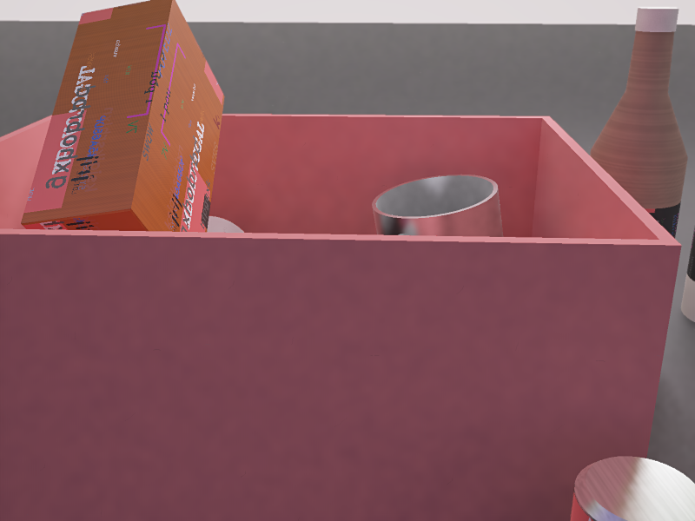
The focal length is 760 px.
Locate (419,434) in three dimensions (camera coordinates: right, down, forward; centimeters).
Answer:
(3.5, 8.4, 36.7)

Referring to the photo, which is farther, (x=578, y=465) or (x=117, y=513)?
(x=117, y=513)

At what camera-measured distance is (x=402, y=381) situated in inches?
14.06

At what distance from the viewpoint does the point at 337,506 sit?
385mm

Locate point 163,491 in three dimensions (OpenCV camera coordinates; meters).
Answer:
(-0.094, 0.118, 0.388)

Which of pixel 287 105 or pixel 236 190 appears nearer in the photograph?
pixel 236 190

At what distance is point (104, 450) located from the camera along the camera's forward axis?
0.381 metres

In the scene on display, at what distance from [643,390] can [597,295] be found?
54 millimetres

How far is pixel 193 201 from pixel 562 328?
0.814 ft

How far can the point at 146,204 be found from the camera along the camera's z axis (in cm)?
41.5

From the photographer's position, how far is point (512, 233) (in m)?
0.634

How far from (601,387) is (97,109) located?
0.315 m

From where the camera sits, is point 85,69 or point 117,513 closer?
point 117,513

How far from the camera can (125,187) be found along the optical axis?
40.6 cm

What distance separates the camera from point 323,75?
8.190 feet

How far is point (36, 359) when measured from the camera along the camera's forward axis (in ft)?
1.196

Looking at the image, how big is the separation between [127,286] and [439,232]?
23.5cm
